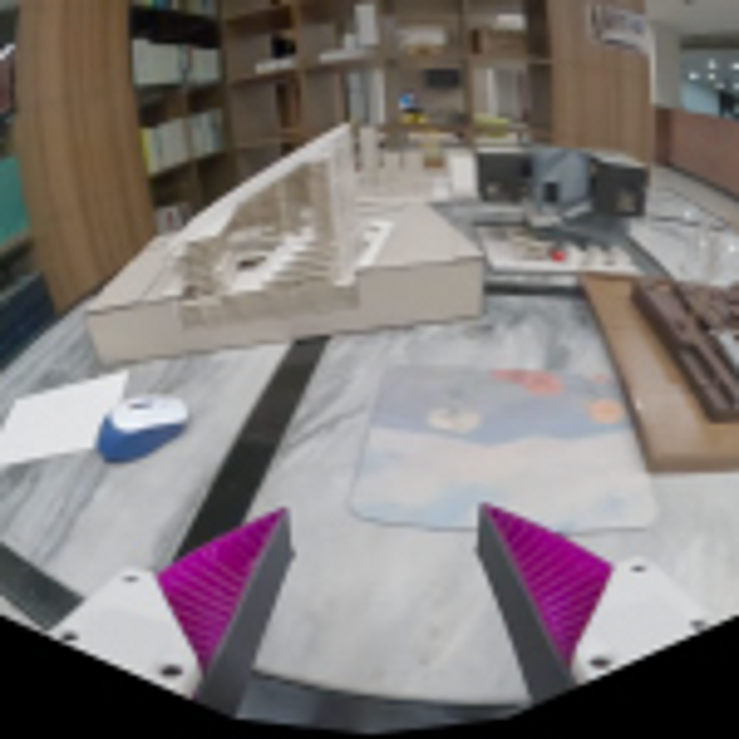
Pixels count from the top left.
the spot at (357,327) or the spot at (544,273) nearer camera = The spot at (357,327).
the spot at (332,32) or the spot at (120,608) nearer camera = The spot at (120,608).
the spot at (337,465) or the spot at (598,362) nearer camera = The spot at (337,465).
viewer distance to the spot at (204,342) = 540 mm.
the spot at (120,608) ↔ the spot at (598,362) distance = 513 mm.
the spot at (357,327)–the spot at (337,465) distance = 229 mm.
